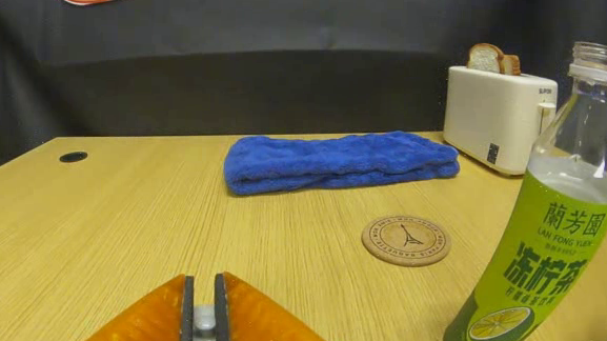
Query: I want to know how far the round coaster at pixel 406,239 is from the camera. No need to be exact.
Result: ~12 in
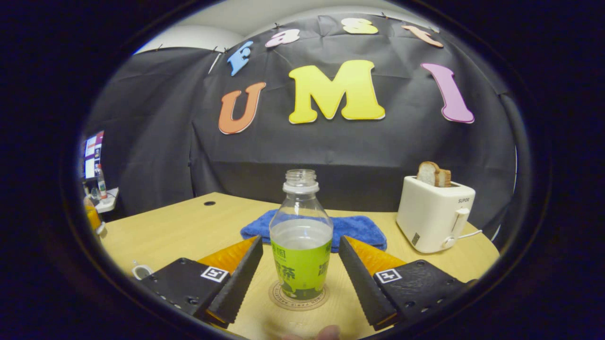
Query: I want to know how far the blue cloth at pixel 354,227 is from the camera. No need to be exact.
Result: ~14 in
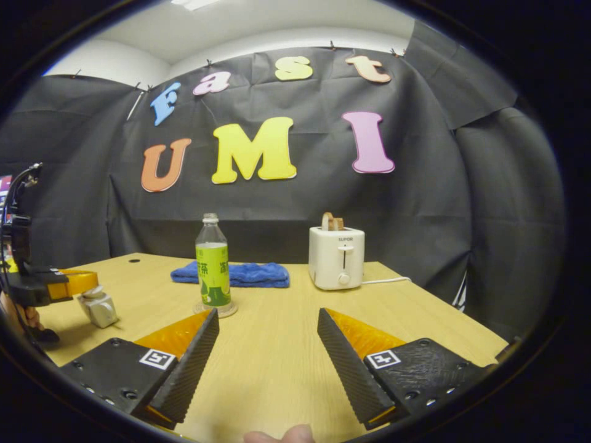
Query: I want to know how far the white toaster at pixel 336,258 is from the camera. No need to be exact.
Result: ~18 in
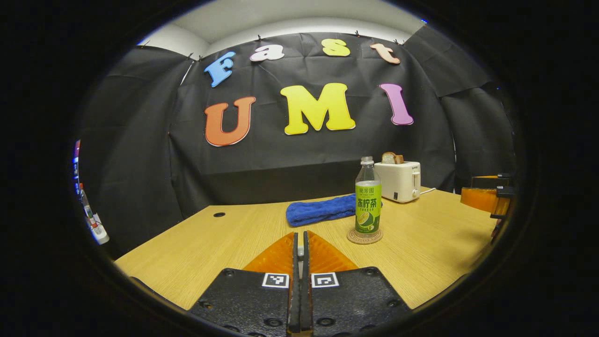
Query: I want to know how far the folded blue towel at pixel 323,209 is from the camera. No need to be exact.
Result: ~17 in
